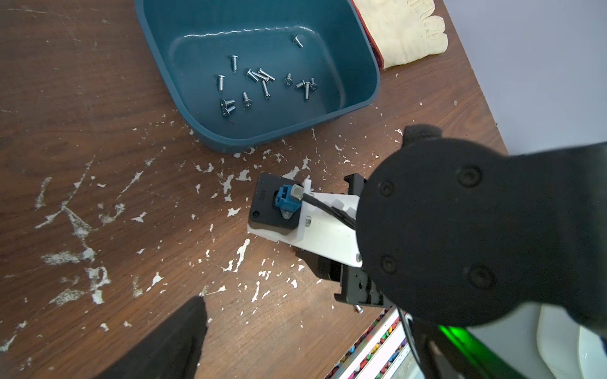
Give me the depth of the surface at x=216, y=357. Roughly 0.210 m
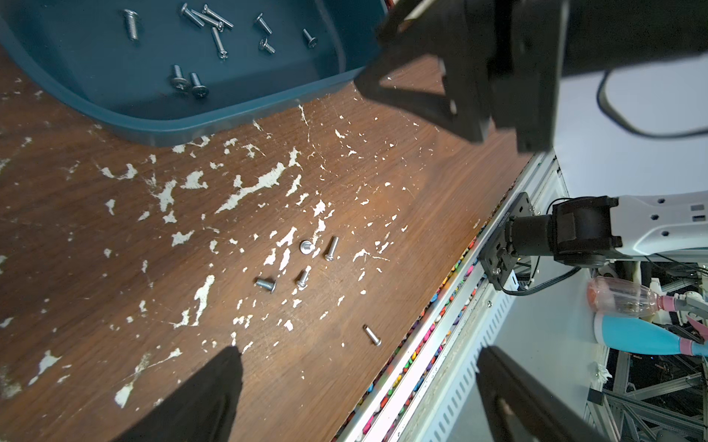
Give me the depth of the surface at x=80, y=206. Roughly 0.157 m
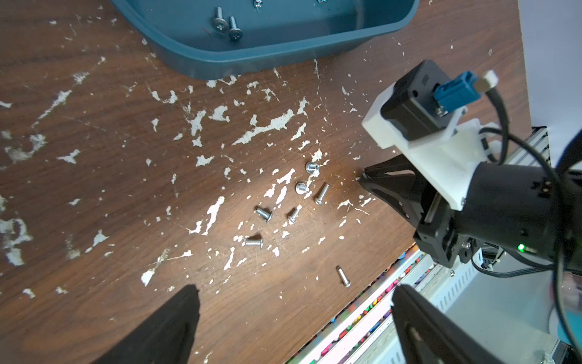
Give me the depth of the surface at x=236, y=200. Roughly 0.189 m
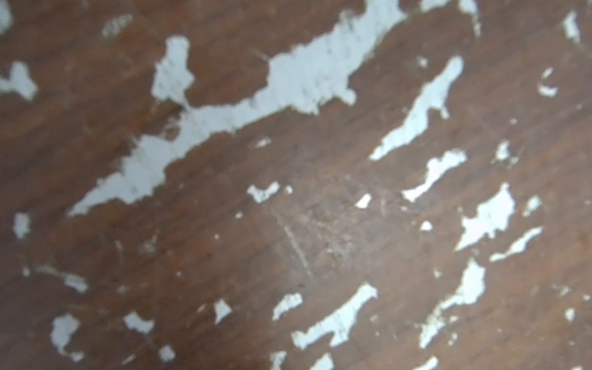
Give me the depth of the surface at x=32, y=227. Roughly 0.063 m
